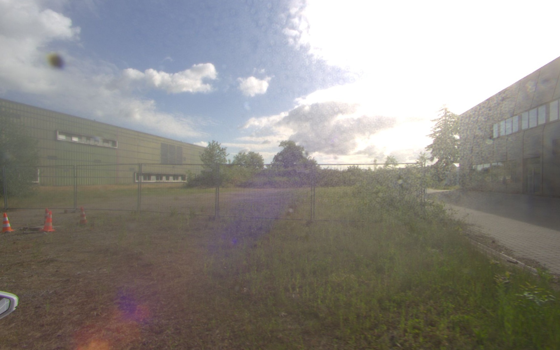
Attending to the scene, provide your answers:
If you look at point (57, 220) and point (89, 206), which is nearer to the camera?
point (57, 220)

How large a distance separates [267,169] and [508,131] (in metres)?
44.2

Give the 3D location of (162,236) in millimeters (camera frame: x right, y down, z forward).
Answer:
(-3040, 1529, 7688)

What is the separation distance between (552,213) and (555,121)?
14.6 metres

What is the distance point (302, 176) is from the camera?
63.5 metres

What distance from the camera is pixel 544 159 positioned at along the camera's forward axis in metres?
23.4

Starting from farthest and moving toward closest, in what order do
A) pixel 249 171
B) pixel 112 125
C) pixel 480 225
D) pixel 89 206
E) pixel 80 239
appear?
pixel 249 171 → pixel 112 125 → pixel 89 206 → pixel 480 225 → pixel 80 239

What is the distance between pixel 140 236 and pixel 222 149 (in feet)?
150

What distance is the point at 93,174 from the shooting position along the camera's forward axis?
4630cm

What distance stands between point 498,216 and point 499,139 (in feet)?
77.1

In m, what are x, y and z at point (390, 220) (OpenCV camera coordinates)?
(3.59, 1.42, 9.61)

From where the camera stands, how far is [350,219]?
10.1 meters

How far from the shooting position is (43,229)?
7.93 meters

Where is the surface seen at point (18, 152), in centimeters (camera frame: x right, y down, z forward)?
(-1888, -158, 2161)

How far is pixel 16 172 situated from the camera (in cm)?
2088

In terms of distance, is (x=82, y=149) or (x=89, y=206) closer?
(x=89, y=206)

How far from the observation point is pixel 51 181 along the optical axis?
3978cm

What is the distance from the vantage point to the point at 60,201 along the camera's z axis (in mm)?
16631

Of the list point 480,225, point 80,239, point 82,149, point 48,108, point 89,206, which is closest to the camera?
point 80,239

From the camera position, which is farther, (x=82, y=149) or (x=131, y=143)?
(x=131, y=143)

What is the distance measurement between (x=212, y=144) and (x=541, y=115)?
1702 inches

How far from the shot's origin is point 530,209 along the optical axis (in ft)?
45.6

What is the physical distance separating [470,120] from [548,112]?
14.8 metres
